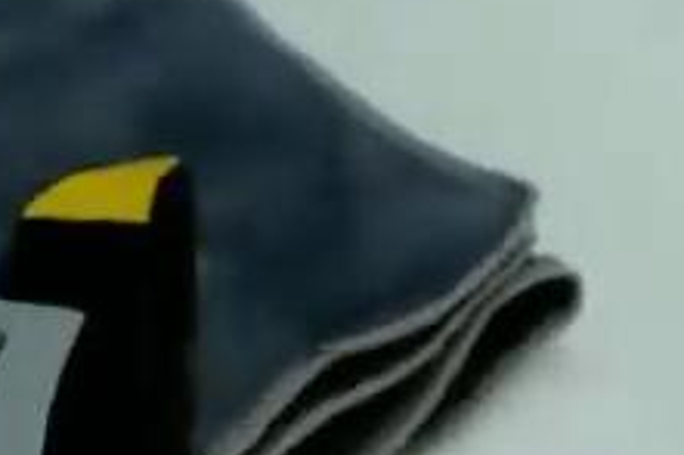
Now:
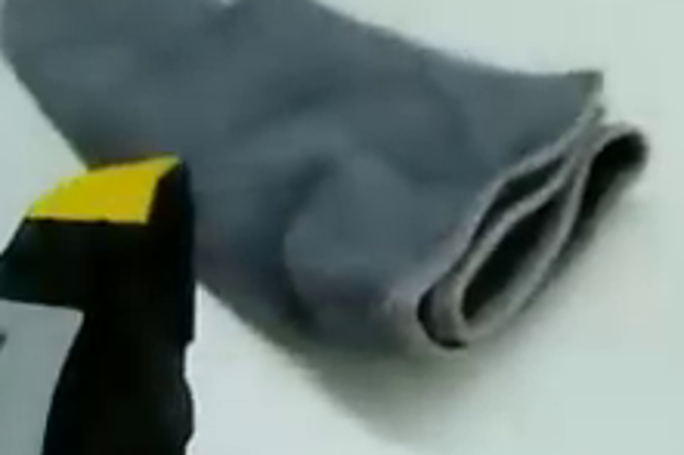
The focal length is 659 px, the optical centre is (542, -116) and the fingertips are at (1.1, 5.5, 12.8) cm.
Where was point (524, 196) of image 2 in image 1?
[374, 370]
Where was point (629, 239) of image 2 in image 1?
[544, 388]
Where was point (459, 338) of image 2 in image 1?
out of view
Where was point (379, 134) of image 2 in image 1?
[251, 206]
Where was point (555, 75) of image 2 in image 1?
[485, 171]
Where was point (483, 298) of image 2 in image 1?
out of view
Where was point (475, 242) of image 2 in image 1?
[284, 423]
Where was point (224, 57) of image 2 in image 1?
[106, 67]
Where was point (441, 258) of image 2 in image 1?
[239, 433]
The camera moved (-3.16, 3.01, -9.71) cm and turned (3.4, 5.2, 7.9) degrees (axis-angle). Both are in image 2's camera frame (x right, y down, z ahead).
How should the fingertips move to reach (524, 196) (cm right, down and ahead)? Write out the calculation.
Match in image 1: (374, 370)
Lens distortion: too large to triangulate
Depth by eye ≈ 21.9 cm
Right of the camera ≈ -0.6 cm
Down from the camera ≈ 11.3 cm
From the fingertips = (right, down, depth) − fingertips = (-0.6, 11.3, 21.9) − (1.1, 5.5, 12.8) = (-1.7, 5.8, 9.1) cm
Between the fingers? no
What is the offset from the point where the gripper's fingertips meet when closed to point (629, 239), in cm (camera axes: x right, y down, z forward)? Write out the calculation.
Match in image 1: (544, 388)
Lens distortion: too large to triangulate
Depth by eye ≈ 26.4 cm
Right of the camera ≈ 3.9 cm
Down from the camera ≈ 16.0 cm
From the fingertips = (right, down, depth) − fingertips = (3.9, 16.0, 26.4) − (1.1, 5.5, 12.8) = (2.8, 10.5, 13.6) cm
Between the fingers? no
